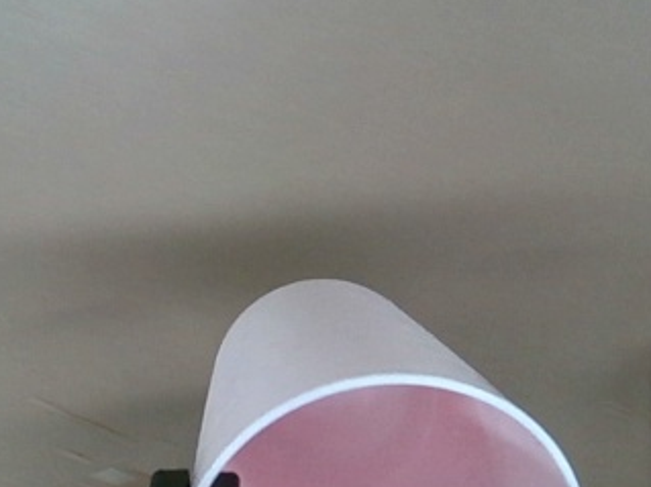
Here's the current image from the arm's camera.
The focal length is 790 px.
Looking through the camera, the spot at (401, 433) is about 8.4 inches away.
The spot at (643, 121) and the spot at (49, 166) are 8.5 inches apart.
From the viewpoint of this photo, the spot at (203, 235) is 10.9 inches away.
Along the camera's viewing axis, the spot at (131, 204) is 10.7 inches out.
The estimated depth of the spot at (403, 463) from the camera is 8.1 inches.
